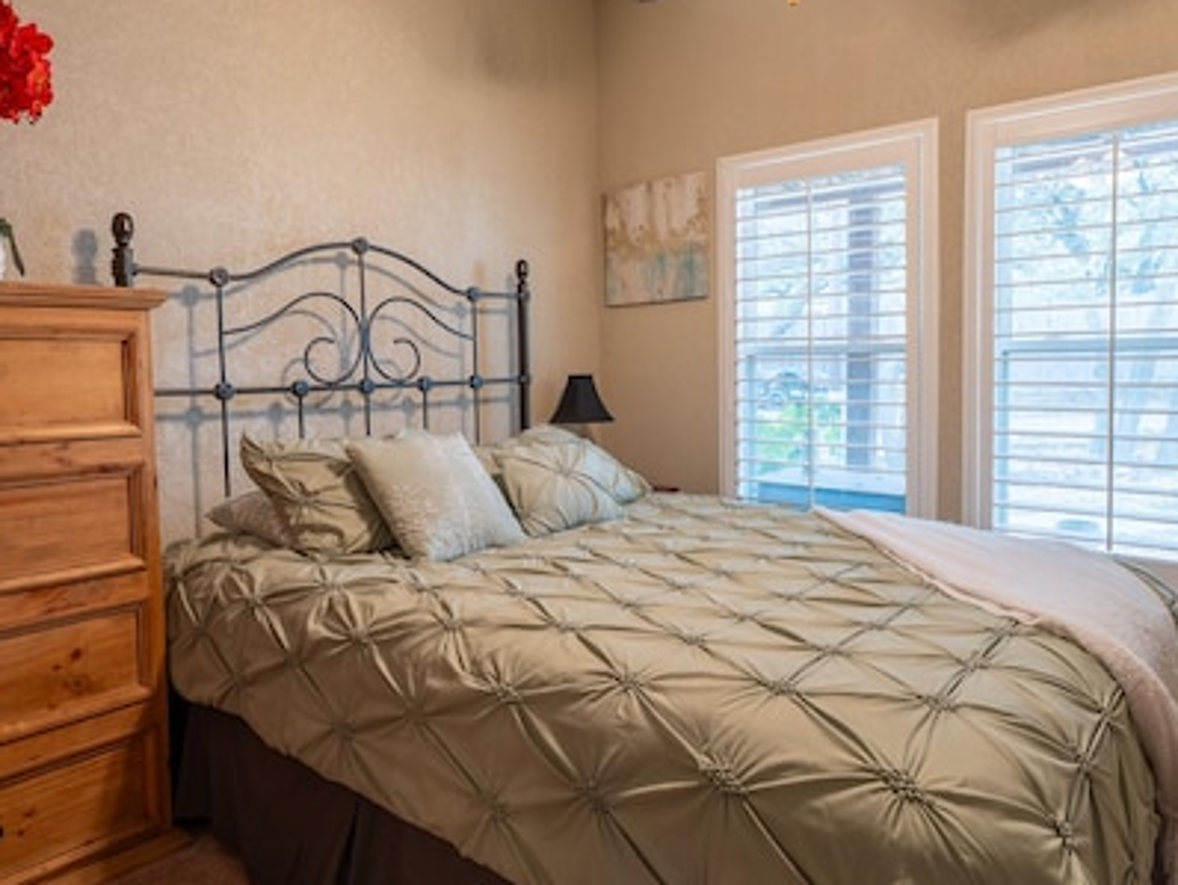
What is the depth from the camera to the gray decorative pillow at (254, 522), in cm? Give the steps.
Edges: (207, 514), (290, 540)
Actual span across the line of sight ≈ 23.6 cm
Apparent span = sqrt((290 - 207)^2 + (540 - 514)^2) = 87 px
Focal length ≈ 840 px
Depth = focal length * actual span / apparent span = 840 * 23.6 / 87 = 227.9 cm
